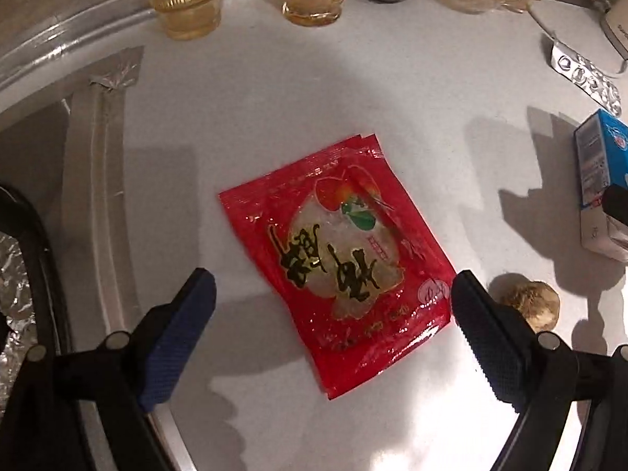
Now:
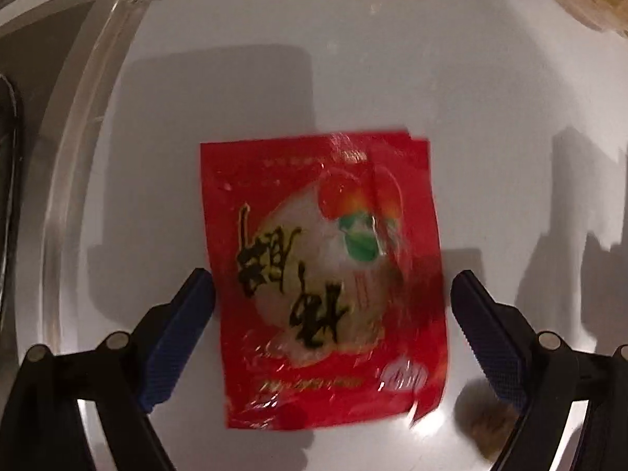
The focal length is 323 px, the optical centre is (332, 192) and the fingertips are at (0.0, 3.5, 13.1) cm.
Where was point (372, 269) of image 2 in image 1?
[376, 230]
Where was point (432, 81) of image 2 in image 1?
[367, 96]
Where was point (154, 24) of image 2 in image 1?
[138, 107]
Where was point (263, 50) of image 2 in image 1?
[239, 108]
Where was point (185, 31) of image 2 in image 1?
[169, 107]
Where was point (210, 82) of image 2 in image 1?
[206, 144]
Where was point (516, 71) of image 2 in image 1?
[424, 70]
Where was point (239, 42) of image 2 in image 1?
[218, 106]
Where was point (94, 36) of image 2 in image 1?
[88, 127]
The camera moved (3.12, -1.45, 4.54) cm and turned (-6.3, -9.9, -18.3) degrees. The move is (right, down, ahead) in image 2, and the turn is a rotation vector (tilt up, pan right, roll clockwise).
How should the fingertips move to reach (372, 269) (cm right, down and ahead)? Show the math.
Match in image 1: (376, 230)
Lens distortion: small
Corrected for the turn = (376, 230) rotated by (6.3, 9.9, 18.3) degrees = (424, 217)
Shift in x = 424 - 372 = 52 px
Pixels from centre = 424 - 332 = 92 px
Depth = (focal length · move right - pixels from centre · move ahead) / shift = (323 · 3.12 - 92 · 4.54) / 52 = (1007.76 - 417.68) / 52 = 590.08 / 52 = 11.3 cm
Right of the camera = (x - centre x) · depth / focal length = (372 - 332) · 11.3 / 323 = 1.4 cm
Down from the camera = (y - centre y) · depth / focal length = (269 - 192) · 11.3 / 323 = 2.7 cm
From the fingertips = (right, down, depth) - fingertips = (1.4, 2.7, 11.3) - (0.0, 3.5, 13.1) = (1.4, -0.8, -1.8) cm
Is that point where the fingertips would close? maybe
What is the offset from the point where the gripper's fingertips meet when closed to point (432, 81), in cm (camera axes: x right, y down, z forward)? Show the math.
Match in image 1: (367, 96)
Lens distortion: too large to triangulate
Estimated depth ≈ 14.1 cm
Right of the camera ≈ 4.7 cm
Down from the camera ≈ -5.2 cm
From the fingertips = (right, down, depth) - fingertips = (4.7, -5.2, 14.1) - (0.0, 3.5, 13.1) = (4.7, -8.7, 1.0) cm
Is that point where the fingertips would close? no
